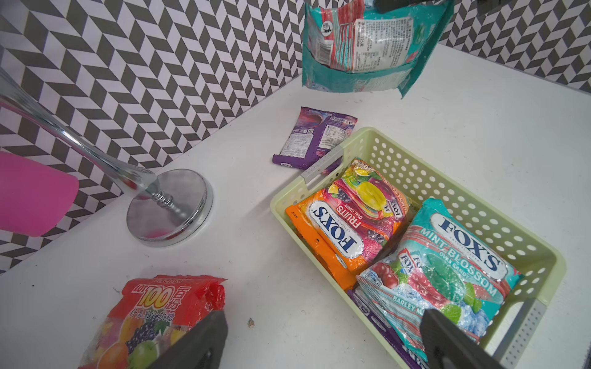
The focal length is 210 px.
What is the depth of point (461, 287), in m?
0.230
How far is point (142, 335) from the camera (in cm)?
26.1
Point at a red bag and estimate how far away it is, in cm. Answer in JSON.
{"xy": [165, 304], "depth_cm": 28.1}
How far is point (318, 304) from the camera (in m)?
0.307
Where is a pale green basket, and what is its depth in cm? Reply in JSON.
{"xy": [536, 259], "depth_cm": 24.5}
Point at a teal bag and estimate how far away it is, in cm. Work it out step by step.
Pixel: (366, 50)
Endpoints: (302, 47), (433, 48)
Span in the image = √((433 − 302)² + (48 − 47)²) = 131 px
Real span ≈ 15.8 cm
Distance = focal length × real span / span in the image = 210 × 15.8 / 131 = 25.3 cm
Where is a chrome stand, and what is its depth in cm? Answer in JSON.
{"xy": [169, 209], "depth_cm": 38.8}
